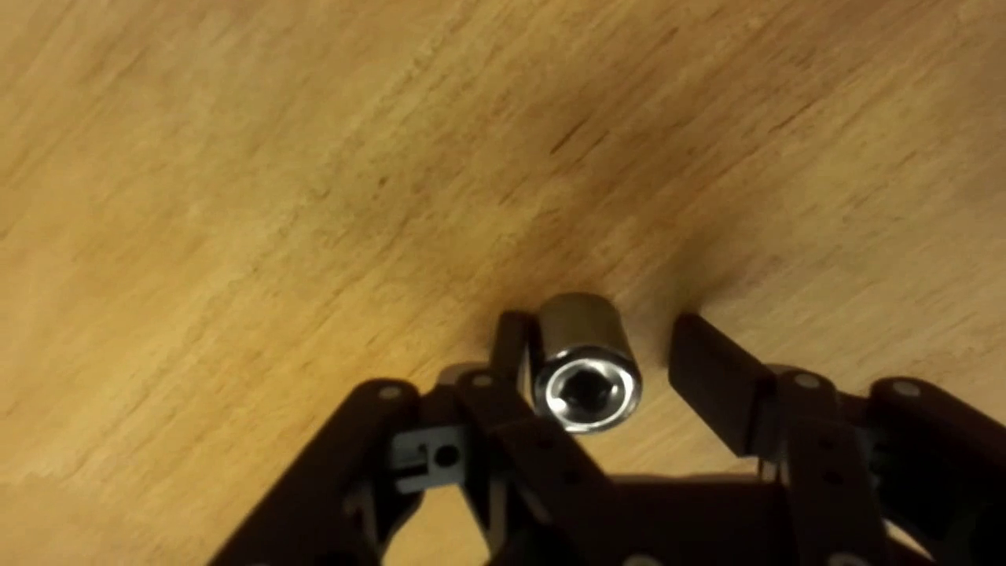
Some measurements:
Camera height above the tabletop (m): 0.14
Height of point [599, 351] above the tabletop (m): 0.02
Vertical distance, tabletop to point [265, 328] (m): 0.00
